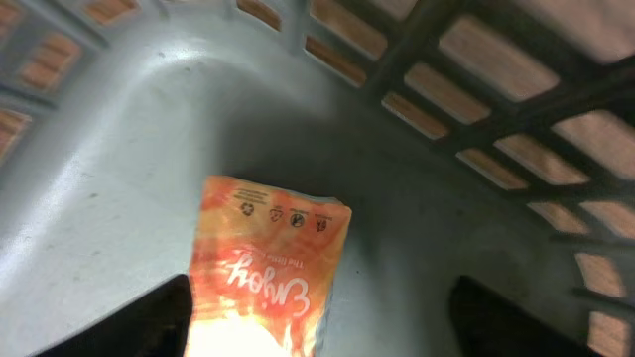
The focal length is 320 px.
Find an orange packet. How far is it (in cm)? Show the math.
Pixel: (272, 231)
Endpoints: (190, 263), (329, 288)
Apparent span = sqrt((329 - 190)^2 + (288 - 263)^2) = 141 px
Actual span ≈ 4.8 cm
Distance from the camera = focal length * actual span / apparent span = 320 * 4.8 / 141 = 10.9 cm
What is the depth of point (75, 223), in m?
0.13
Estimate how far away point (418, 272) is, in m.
0.14
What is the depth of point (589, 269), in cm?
12.4
